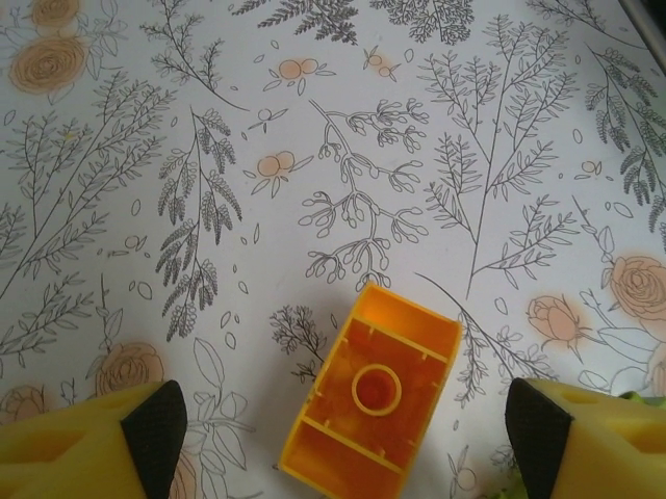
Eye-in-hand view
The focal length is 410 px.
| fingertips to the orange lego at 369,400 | 1 in |
